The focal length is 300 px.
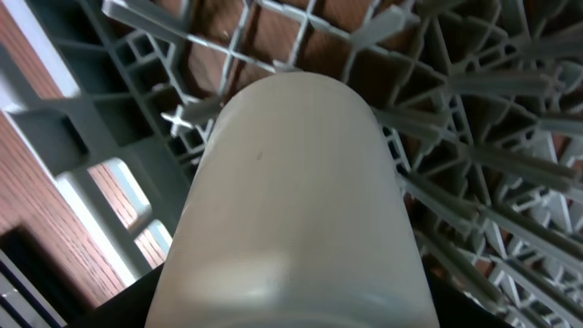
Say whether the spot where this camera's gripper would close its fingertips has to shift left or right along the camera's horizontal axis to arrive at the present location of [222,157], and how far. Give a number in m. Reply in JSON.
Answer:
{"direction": "left", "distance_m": 0.019}

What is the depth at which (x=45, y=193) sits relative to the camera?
0.742ft

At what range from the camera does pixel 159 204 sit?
172 millimetres

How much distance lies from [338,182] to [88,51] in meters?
0.181

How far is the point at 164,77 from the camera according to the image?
0.655 feet

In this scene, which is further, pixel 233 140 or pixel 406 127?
pixel 406 127

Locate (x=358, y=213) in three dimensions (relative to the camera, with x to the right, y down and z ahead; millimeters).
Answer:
(15, 11, 68)

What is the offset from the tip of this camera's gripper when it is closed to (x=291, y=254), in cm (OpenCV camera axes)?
(0.0, -1.6, -3.7)

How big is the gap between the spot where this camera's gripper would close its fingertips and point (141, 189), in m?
0.111

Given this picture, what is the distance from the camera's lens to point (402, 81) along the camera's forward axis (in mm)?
200

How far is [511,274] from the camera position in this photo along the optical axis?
0.234m

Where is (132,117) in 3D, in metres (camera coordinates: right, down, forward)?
(-0.108, -0.031, 0.196)

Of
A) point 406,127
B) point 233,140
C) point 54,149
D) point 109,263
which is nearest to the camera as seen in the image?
point 233,140

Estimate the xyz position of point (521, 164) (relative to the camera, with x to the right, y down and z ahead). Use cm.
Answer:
(13.2, 0.0, 17.0)

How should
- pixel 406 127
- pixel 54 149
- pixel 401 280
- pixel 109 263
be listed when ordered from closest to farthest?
pixel 401 280, pixel 54 149, pixel 406 127, pixel 109 263

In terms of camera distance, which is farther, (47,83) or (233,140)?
(47,83)

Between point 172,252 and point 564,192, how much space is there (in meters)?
0.179

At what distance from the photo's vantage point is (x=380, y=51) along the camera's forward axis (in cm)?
19.6

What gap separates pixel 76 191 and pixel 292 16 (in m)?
0.154

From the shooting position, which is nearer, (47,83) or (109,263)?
(47,83)

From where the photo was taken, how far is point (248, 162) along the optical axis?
0.076 metres

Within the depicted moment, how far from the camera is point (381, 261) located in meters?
0.063

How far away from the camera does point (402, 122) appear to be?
0.551ft

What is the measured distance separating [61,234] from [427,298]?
0.276m

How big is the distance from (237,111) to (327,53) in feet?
0.411

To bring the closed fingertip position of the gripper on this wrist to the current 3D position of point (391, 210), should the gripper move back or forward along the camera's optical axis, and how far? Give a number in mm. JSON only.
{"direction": "back", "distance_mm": 20}
